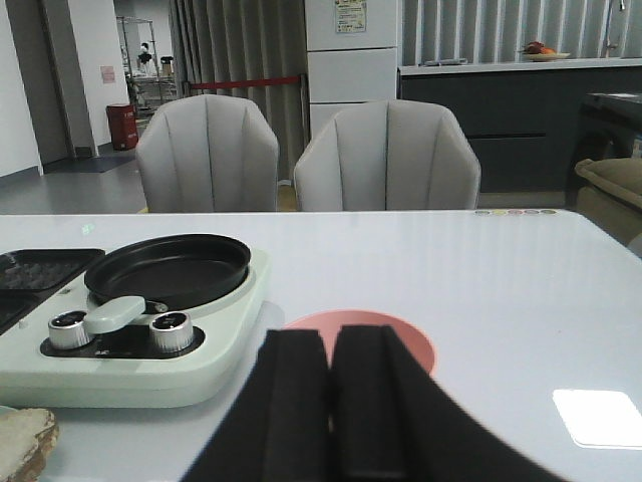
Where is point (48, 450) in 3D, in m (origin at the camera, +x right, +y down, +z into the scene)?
(-0.169, 0.139, 0.313)

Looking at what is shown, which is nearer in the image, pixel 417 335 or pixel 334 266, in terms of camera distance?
pixel 417 335

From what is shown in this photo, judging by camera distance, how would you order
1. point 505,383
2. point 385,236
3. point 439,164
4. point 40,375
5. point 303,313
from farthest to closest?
point 439,164 > point 385,236 > point 303,313 > point 505,383 > point 40,375

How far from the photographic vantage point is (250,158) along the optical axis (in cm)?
176.5

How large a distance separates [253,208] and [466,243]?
1177mm

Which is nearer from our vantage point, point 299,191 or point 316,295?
point 316,295

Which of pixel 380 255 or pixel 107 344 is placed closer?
pixel 107 344

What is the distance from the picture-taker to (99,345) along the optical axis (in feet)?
1.311

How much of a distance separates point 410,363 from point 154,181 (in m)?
1.727

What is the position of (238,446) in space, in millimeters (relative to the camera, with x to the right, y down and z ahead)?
(-12, 32, 73)

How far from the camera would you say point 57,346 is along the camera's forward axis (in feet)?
1.308

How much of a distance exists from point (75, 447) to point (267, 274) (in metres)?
0.240

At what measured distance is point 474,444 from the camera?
72 mm

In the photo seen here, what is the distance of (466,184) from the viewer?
1207mm

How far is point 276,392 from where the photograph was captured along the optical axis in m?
0.087

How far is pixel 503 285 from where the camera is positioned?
60.7 centimetres

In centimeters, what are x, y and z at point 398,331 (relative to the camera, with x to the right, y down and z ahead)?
(6.8, 8.6, 41.7)

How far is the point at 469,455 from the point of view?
0.226 feet

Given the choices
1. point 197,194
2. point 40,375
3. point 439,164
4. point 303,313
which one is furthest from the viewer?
point 197,194

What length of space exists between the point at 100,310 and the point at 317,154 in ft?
3.241

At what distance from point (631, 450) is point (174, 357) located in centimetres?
33.9

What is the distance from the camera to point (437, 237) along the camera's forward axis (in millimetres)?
769

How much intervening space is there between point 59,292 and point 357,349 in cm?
47.8
